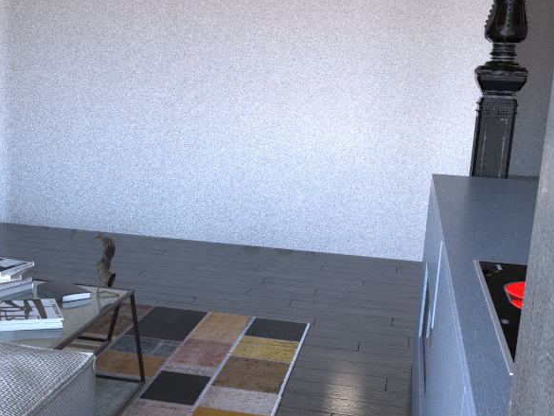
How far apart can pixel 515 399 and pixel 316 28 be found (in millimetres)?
5195

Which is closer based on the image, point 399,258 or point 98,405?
point 98,405

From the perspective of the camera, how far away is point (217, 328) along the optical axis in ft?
13.2

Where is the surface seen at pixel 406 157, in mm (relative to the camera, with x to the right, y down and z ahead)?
(858, -330, 5736)

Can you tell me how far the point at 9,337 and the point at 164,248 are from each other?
3.23 metres

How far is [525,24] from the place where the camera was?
368cm

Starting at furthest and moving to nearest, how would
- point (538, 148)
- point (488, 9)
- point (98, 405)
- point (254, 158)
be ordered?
point (538, 148), point (254, 158), point (488, 9), point (98, 405)

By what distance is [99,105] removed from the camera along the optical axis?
6007 millimetres

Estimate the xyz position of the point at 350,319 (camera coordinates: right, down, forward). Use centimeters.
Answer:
(38, 58, 435)

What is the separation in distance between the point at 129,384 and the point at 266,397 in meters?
0.54

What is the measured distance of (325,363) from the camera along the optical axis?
367 cm

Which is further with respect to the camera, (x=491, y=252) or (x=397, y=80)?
(x=397, y=80)

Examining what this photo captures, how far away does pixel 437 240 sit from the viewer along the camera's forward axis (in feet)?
8.30

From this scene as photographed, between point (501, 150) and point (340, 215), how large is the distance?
7.22ft

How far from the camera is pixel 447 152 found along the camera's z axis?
5690mm

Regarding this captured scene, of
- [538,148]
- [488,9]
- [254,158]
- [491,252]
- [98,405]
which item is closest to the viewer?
[491,252]

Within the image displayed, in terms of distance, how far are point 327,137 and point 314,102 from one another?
25cm

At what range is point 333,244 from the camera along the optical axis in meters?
5.90

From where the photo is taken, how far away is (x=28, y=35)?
6008mm

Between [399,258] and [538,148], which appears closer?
[399,258]

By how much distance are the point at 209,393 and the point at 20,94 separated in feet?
12.0

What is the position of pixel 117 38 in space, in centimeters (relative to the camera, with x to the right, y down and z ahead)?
(-112, -119, 591)

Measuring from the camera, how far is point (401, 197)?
5.78 meters
